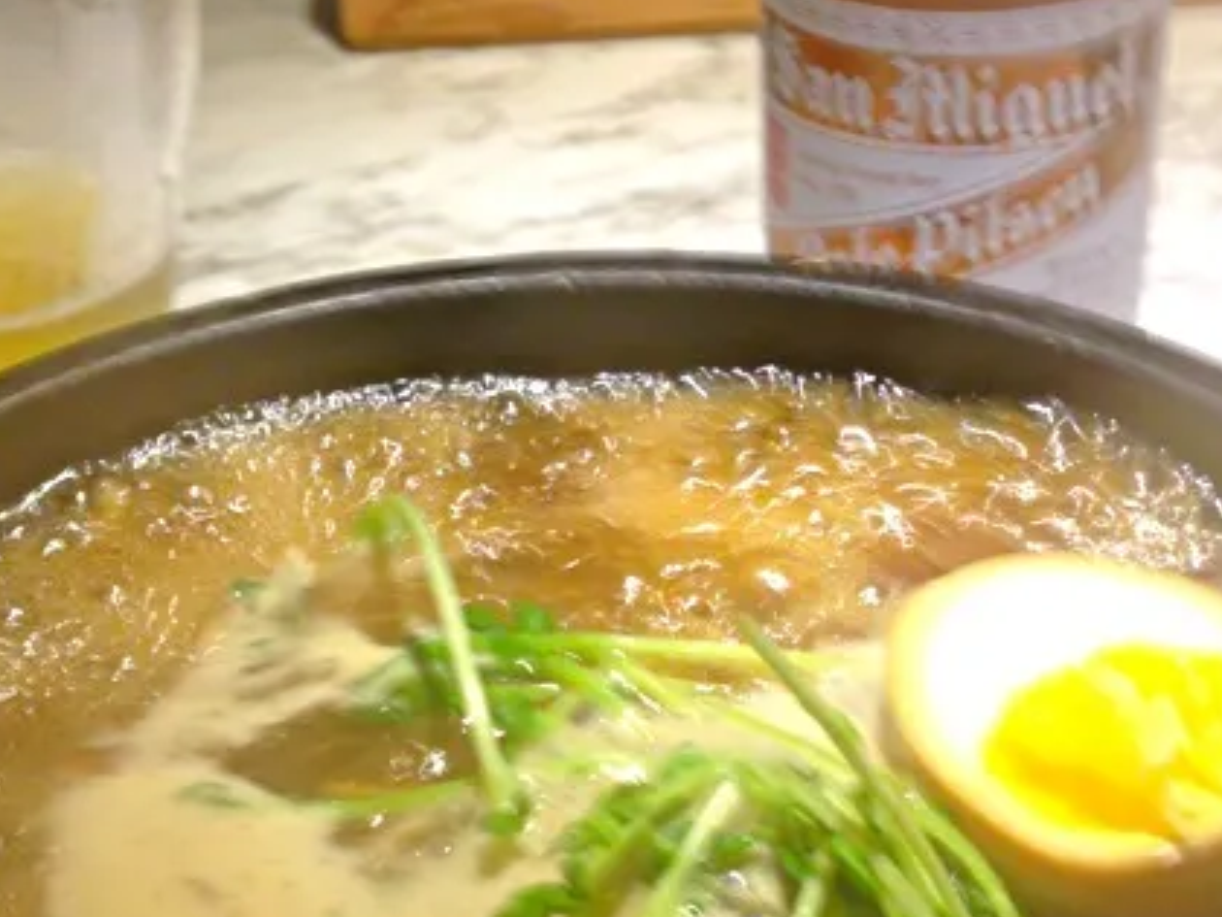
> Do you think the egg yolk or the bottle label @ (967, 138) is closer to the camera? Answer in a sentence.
The egg yolk sits closer.
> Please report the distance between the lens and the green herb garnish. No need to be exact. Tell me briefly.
Somewhere near 42 centimeters.
